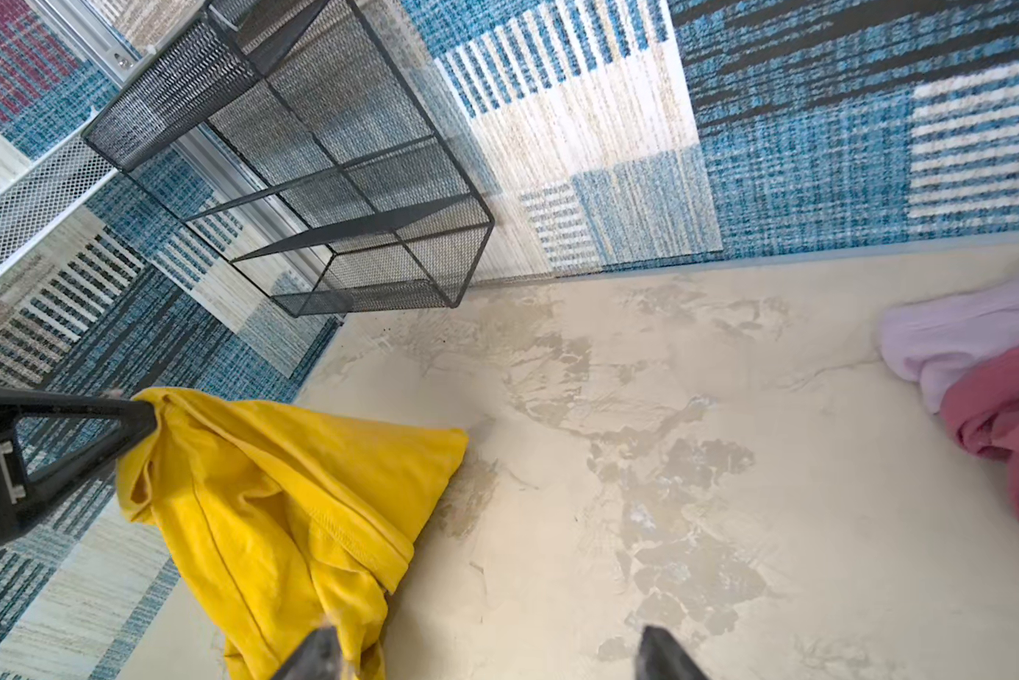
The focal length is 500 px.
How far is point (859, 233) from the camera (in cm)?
42.9
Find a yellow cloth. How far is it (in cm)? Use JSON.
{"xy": [279, 492], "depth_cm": 34.3}
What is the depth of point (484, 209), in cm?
55.6
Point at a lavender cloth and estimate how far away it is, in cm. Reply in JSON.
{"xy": [1012, 301], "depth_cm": 30.0}
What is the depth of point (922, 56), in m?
0.325
